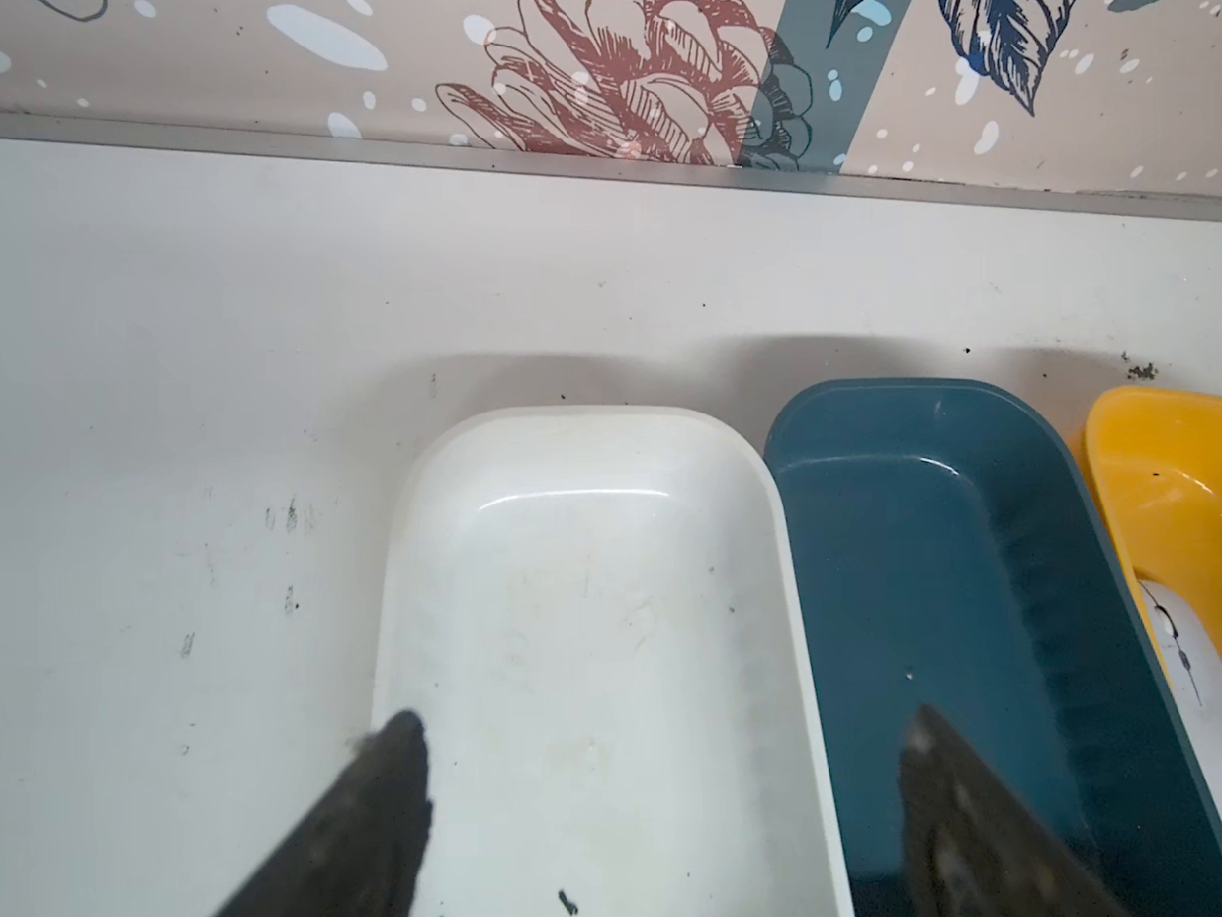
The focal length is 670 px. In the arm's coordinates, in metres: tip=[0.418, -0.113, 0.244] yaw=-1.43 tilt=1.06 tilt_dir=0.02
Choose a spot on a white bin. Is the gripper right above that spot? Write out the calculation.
White bin: at (590, 601)
Where the gripper would land: (548, 795)
Error right in the picture ≈ 0.013 m
Error up in the picture ≈ 0.074 m
Picture right, in the arm's axes = (cos(yaw), sin(yaw)) = (cos(-1.43), sin(-1.43)) = (0.140, -0.990)
Picture up, in the arm's axes = (-sin(yaw), cos(yaw)) = (0.990, 0.140)
Move = error right * picture right + error up * picture up = 0.013 * (0.140, -0.990) + 0.074 * (0.990, 0.140) = (0.075, -0.003) m
New position = tip + move = (0.418, -0.113) + (0.075, -0.003) = (0.493, -0.116) m
Distance to move = sqrt(0.075^2 + (-0.003)^2) = 0.075 m
Lined up (within 0.02 m)? 0.075 >= 0.02, so no
